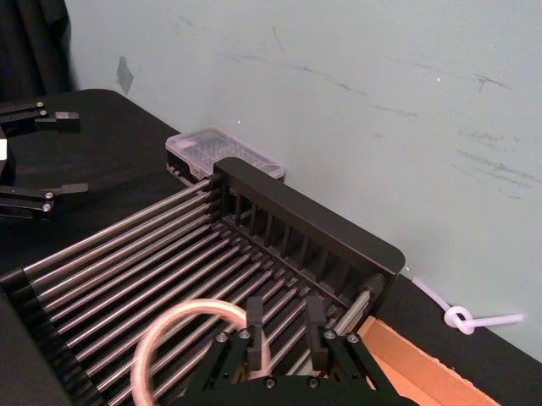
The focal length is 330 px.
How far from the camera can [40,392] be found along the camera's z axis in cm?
16.9

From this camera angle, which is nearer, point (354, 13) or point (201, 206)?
point (354, 13)

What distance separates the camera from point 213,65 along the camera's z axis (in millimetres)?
471

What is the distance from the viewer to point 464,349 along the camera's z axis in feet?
1.017

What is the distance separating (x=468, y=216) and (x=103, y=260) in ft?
1.083

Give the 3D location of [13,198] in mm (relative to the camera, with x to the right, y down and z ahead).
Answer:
(-187, -7, 237)

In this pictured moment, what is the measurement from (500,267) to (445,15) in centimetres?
22.1

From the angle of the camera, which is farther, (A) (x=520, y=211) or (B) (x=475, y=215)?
(B) (x=475, y=215)

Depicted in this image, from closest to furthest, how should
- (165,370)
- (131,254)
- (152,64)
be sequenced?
(165,370), (131,254), (152,64)

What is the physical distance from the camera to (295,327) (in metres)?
0.308

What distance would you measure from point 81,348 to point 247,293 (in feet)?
0.472

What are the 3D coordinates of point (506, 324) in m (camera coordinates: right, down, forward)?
(0.224, 0.112, 0.317)

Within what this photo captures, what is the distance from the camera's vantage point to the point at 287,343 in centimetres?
28.6

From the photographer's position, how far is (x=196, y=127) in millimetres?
560

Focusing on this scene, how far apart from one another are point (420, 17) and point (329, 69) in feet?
0.326

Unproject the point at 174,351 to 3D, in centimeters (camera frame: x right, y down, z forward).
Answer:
(-7.9, 11.5, 26.6)

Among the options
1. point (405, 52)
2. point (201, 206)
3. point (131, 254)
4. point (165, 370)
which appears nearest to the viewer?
point (165, 370)

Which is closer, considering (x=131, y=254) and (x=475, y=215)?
(x=475, y=215)

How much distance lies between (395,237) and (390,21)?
0.213 m

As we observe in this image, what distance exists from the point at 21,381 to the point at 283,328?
188 mm

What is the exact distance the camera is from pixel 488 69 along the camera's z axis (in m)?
0.250

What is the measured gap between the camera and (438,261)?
0.342 metres

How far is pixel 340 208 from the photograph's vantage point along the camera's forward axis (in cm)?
40.7
